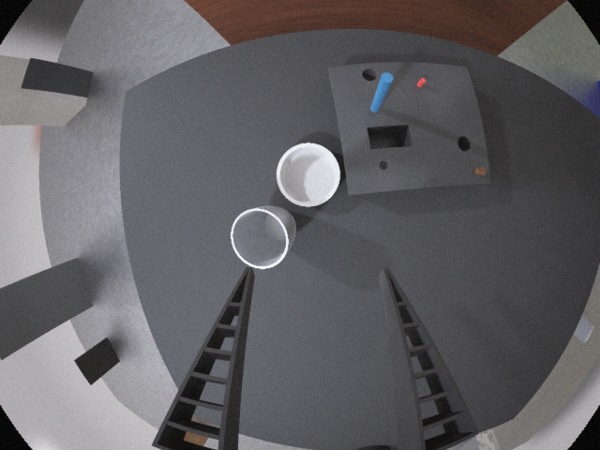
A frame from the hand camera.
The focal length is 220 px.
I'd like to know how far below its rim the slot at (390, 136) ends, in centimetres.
3.5
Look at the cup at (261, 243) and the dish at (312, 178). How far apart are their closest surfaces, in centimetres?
1.0
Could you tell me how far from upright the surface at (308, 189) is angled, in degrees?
90
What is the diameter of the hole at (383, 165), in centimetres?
0.7
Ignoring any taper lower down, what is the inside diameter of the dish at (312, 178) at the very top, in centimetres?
5.3
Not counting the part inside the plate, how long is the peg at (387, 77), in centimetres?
6.0
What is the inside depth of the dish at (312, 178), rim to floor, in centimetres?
1.5
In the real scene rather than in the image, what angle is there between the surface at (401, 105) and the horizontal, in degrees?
0
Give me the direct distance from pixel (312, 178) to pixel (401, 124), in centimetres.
10.0
